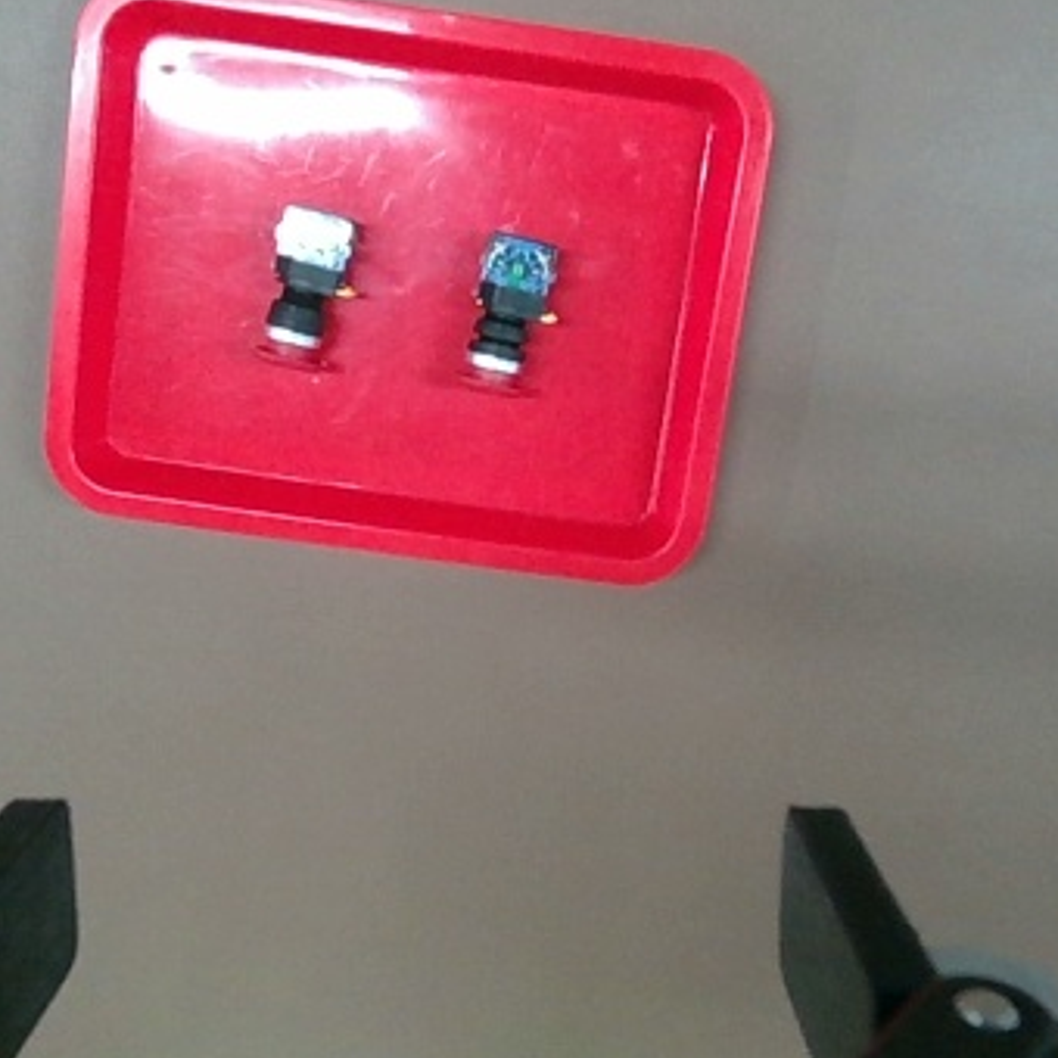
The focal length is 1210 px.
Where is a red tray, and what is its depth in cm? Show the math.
Position in the image: (402, 458)
Endpoints: (61, 233), (739, 329)
Apparent size = sqrt((739 - 61)**2 + (329 - 233)**2) = 685 px
True size ~ 33.1 cm
Depth = focal length * true size / apparent size = 1210 * 33.1 / 685 = 58.5 cm
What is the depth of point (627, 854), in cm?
67.1
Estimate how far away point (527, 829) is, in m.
0.67
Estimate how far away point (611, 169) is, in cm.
60.3
